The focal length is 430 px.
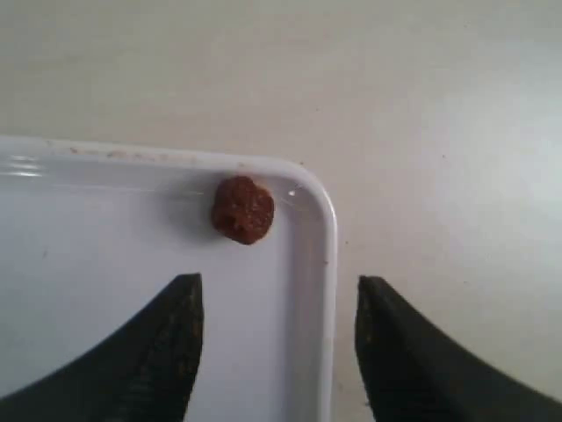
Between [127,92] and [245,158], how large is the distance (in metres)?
0.052

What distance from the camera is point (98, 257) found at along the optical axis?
0.165 m

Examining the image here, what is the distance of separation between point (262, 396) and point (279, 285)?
4.8 cm

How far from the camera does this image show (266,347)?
189mm

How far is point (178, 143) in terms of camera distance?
0.174 meters

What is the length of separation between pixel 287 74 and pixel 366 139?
0.048 meters

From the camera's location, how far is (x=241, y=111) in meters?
0.183

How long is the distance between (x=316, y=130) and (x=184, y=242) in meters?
0.076

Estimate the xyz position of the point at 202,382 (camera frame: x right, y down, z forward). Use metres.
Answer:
(-0.032, 0.079, 0.179)

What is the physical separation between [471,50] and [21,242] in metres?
0.221

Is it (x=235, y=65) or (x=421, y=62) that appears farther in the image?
(x=421, y=62)

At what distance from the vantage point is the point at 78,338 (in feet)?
0.535

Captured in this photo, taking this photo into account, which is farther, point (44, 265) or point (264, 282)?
point (264, 282)

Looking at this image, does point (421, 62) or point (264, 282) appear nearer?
point (264, 282)

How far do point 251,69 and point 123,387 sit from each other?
144 mm

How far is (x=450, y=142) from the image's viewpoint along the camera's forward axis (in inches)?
8.70

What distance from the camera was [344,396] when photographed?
0.666 ft

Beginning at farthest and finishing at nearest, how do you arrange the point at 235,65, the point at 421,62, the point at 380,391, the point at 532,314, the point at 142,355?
the point at 532,314
the point at 421,62
the point at 235,65
the point at 380,391
the point at 142,355

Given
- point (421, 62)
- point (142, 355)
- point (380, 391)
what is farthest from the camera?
point (421, 62)

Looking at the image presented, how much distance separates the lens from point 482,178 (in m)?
0.229

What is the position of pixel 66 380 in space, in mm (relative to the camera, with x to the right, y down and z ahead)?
(-33, 29, 68)

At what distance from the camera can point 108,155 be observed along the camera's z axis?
0.158 meters

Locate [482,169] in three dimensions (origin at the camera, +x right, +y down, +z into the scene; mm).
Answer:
(106, -12, 228)
